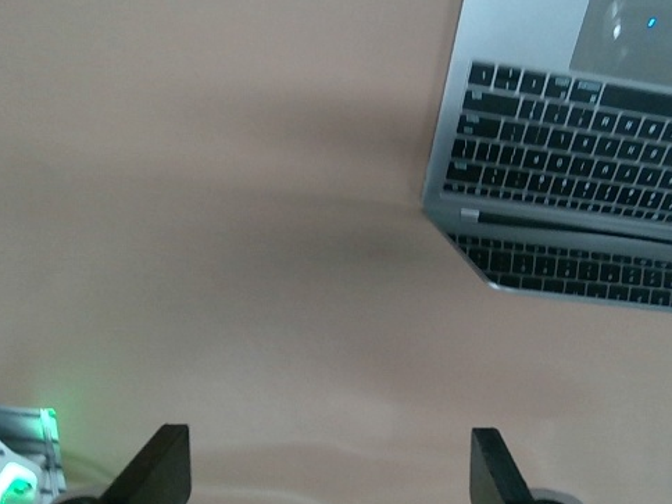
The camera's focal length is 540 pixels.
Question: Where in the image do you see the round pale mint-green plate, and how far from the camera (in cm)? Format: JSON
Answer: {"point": null, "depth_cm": null}

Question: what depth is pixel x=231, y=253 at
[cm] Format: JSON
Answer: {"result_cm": 46}

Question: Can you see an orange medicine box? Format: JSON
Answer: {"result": false}

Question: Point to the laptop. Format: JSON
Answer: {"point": [612, 135]}

